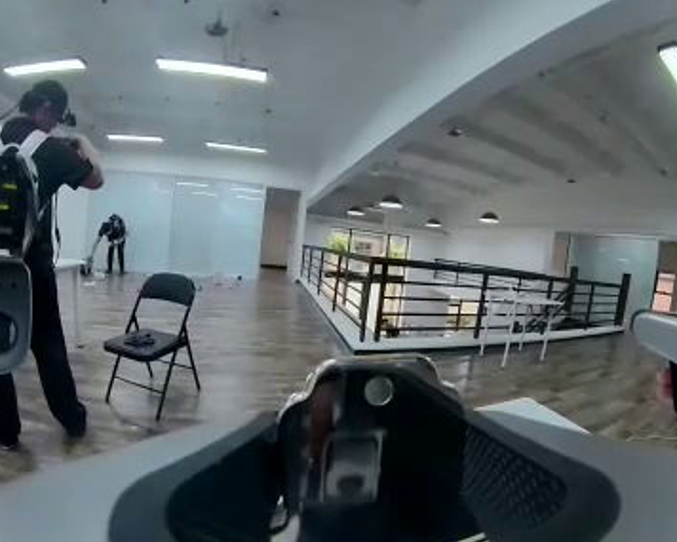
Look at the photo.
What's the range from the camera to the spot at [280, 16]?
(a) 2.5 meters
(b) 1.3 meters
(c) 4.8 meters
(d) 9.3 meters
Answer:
(a)
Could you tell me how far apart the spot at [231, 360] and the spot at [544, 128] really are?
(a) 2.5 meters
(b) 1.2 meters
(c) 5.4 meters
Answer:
(c)
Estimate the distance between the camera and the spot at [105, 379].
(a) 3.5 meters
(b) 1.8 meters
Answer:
(b)
